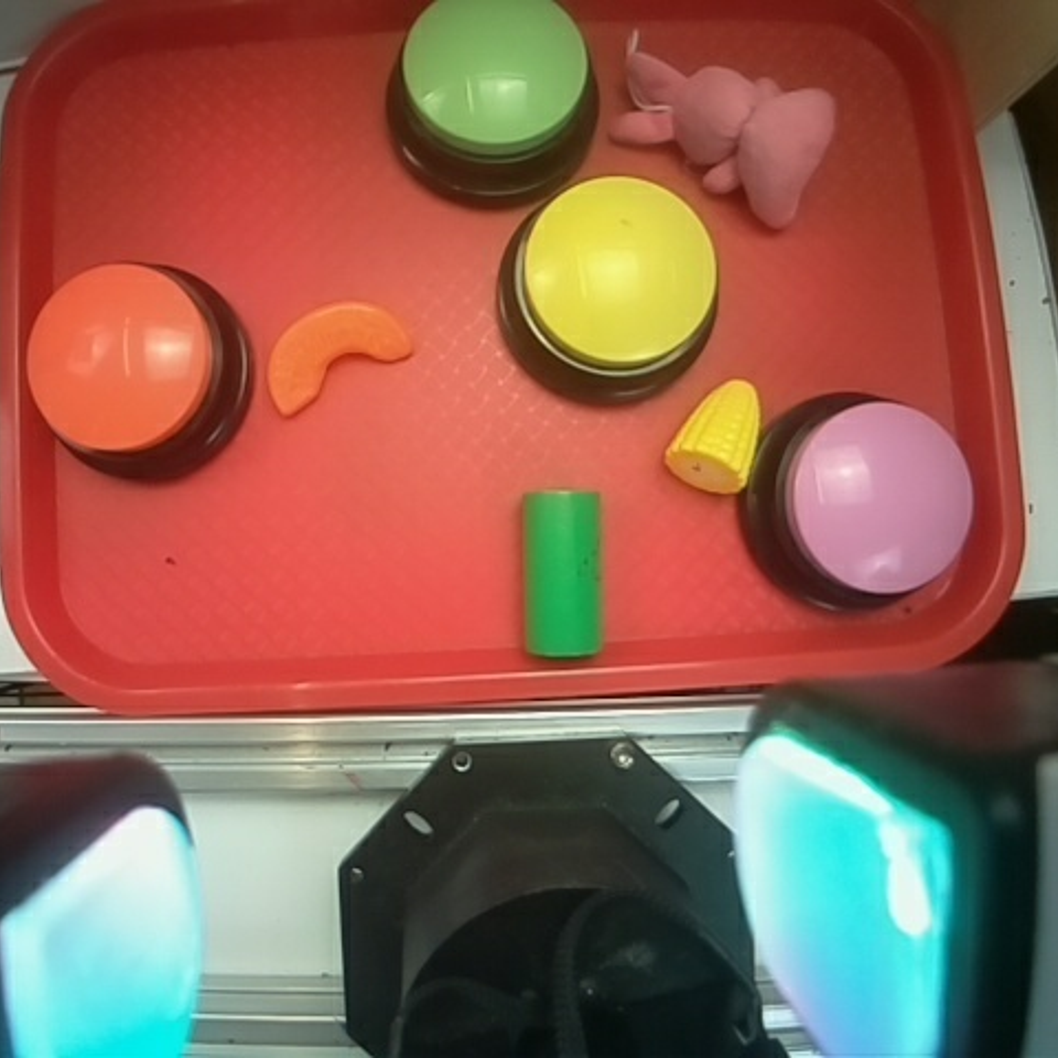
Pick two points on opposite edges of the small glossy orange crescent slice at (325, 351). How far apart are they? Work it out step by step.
Actual size ≈ 5.7 cm
Opposite edges: (267, 381), (393, 317)
Size in the image = √((393 - 267)² + (381 - 317)²) = 141 px
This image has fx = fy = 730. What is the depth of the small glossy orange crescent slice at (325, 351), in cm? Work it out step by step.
Depth = focal length × actual size / size in the image = 730 × 5.7 / 141 = 29.5 cm
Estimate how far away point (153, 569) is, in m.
0.29
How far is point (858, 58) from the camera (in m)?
0.31
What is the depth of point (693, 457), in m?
0.28
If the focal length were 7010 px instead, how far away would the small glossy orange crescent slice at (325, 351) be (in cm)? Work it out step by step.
Depth = focal length × actual size / size in the image = 7010 × 5.7 / 141 = 283.4 cm
